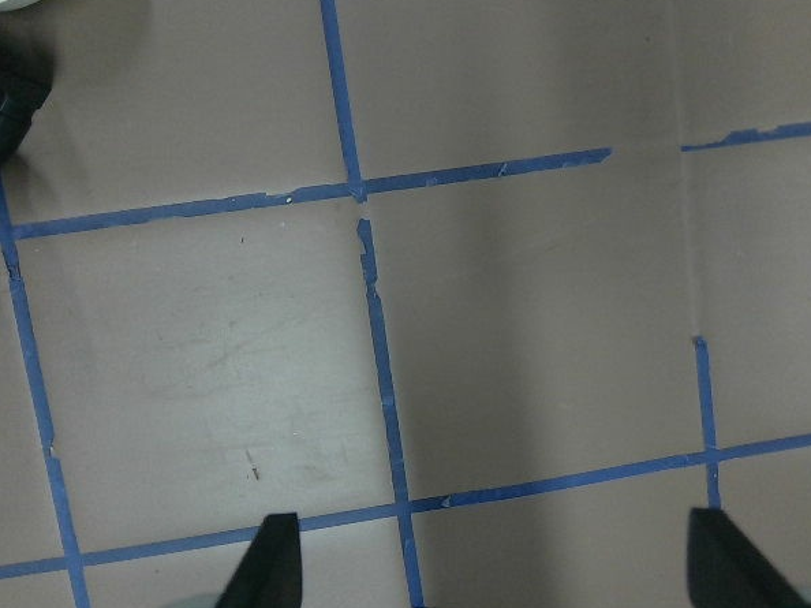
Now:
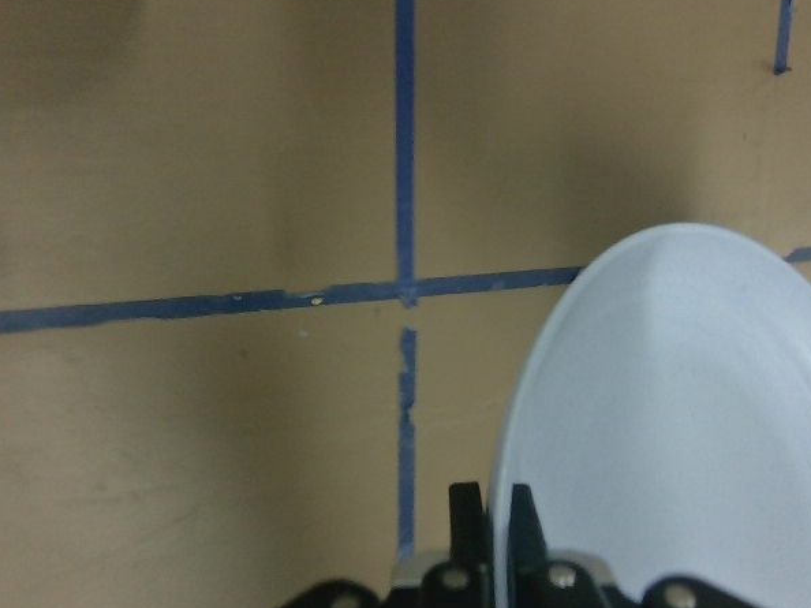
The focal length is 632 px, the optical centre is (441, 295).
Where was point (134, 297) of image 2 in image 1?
[167, 202]
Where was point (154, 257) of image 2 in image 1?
[178, 174]
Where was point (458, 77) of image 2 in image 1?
[376, 27]
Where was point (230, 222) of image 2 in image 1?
[224, 146]
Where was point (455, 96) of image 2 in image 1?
[376, 41]
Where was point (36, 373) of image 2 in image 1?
[110, 257]
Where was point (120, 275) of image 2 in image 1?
[157, 188]
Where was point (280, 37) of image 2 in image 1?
[246, 18]
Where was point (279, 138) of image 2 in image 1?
[252, 86]
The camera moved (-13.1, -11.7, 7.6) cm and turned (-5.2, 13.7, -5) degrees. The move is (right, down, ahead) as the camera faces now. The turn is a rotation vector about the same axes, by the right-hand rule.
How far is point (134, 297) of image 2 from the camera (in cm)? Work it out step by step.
Match in image 1: (167, 202)
Lens distortion: small
Without the rotation = (167, 202) rotated by (5.2, -13.7, 5) degrees = (-32, 88)
Disparity in y = 88 − 297 = -209 px
Pixels from centre = 88 − 295 = -207 px
Depth = (focal length × move down − pixels from centre × move ahead) / disparity = (632 × (-11.7) − (-207) × 7.6) / (-209) = (-7394.4 − (-1573.2)) / (-209) = -5821.2 / (-209) = 27.9 cm
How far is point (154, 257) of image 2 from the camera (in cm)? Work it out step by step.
Match in image 1: (178, 174)
Lens distortion: small
Without the rotation = (178, 174) rotated by (5.2, -13.7, 5) degrees = (-16, 57)
Disparity in y = 57 − 257 = -200 px
Pixels from centre = 57 − 295 = -238 px
Depth = (focal length × move down − pixels from centre × move ahead) / disparity = (632 × (-11.7) − (-238) × 7.6) / (-200) = (-7394.4 − (-1808.8)) / (-200) = -5585.6 / (-200) = 27.9 cm
